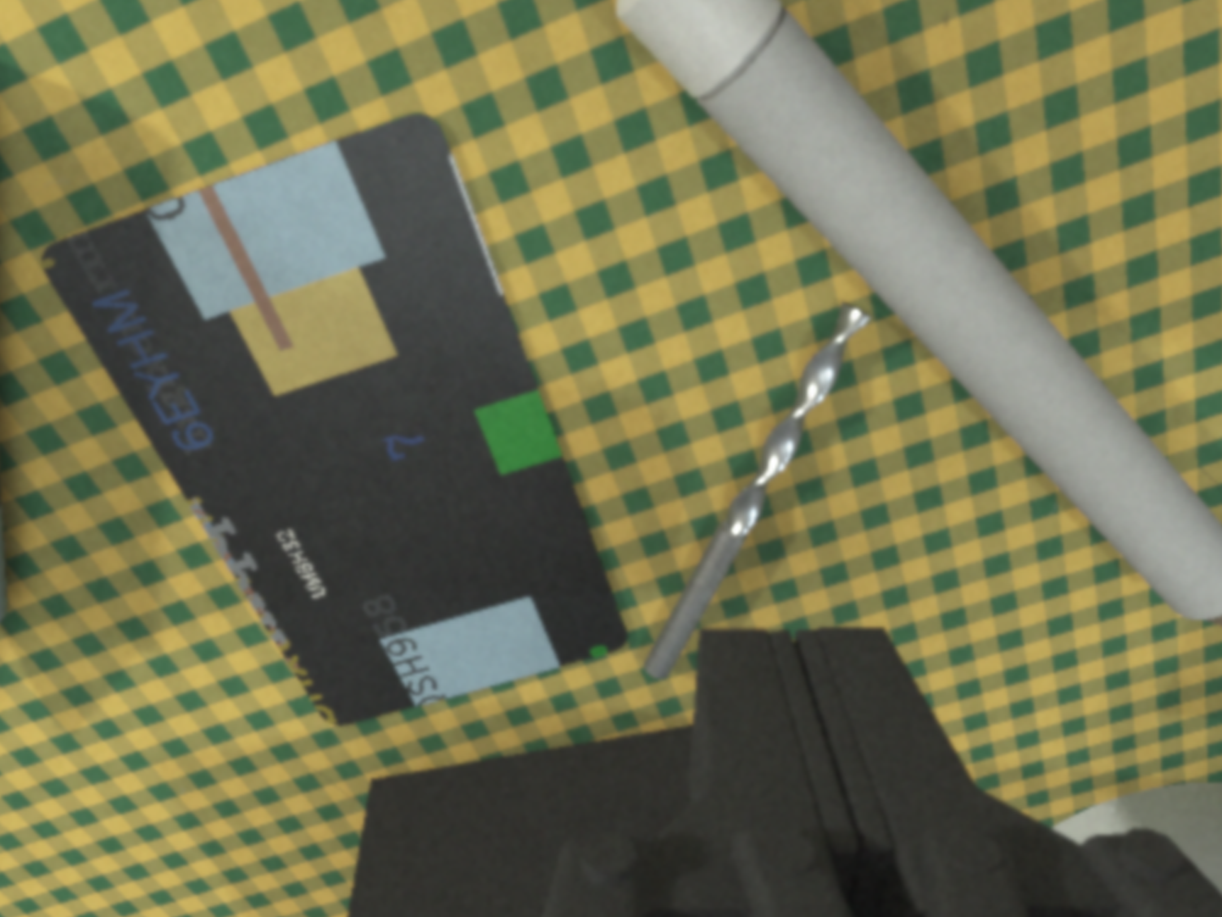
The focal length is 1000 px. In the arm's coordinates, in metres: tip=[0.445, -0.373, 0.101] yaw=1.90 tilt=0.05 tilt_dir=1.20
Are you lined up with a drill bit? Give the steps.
Drill bit: pixel (750, 498)
Where the gripper would land: (734, 557)
Error right in the picture: about 0.001 m
Error up in the picture: about 0.010 m
Picture right, in the arm's axes = (cos(yaw), sin(yaw)) = (cos(1.90), sin(1.90)) = (-0.323, 0.946)
Picture up, in the arm's axes = (-sin(yaw), cos(yaw)) = (-0.946, -0.323)
Move = error right * picture right + error up * picture up = 0.001 * (-0.323, 0.946) + 0.010 * (-0.946, -0.323) = (-0.010, -0.002) m
New position = tip + move = (0.445, -0.373) + (-0.010, -0.002) = (0.435, -0.375) m
Distance to move = sqrt((-0.010)^2 + (-0.002)^2) = 0.010 m
Lined up (within 0.02 m)? 0.010 < 0.02, so yes
